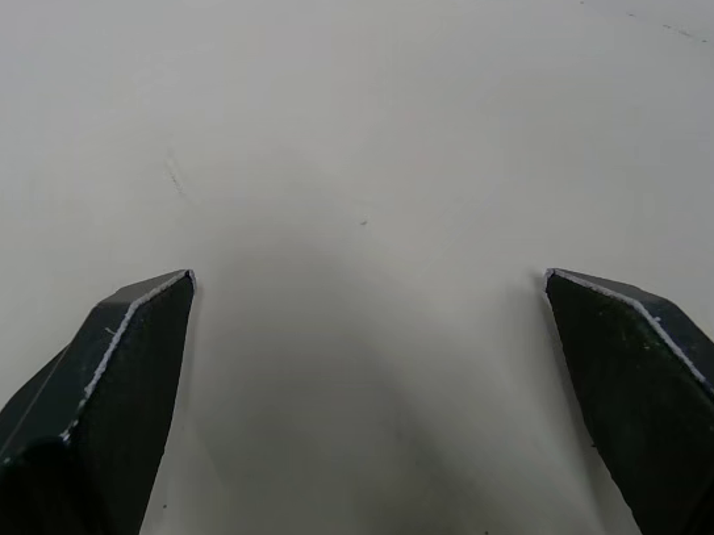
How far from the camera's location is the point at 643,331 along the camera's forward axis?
72 mm

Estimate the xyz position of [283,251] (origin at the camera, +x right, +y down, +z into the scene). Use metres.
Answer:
(-0.016, -0.003, 0.112)

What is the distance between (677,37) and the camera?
6.22 inches

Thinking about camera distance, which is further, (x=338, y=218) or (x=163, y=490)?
(x=338, y=218)

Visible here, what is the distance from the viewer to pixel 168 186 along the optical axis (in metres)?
0.125

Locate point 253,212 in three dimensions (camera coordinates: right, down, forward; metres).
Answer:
(-0.024, -0.013, 0.119)

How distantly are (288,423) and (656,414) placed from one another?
0.186 feet

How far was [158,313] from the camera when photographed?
0.079 m

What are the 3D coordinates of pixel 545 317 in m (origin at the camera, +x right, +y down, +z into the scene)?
(0.036, 0.010, 0.102)

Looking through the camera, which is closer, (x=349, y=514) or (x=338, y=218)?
(x=349, y=514)

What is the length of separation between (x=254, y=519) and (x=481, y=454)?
39 millimetres

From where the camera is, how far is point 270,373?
97 mm

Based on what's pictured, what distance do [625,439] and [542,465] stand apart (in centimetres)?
1.7

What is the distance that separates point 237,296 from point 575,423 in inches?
2.65

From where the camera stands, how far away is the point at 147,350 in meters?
0.073

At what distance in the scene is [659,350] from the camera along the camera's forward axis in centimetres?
6.9

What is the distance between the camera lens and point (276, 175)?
0.415 feet

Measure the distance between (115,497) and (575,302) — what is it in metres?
0.076

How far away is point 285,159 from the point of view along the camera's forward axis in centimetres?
13.0

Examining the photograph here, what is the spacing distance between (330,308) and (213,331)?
0.078 ft
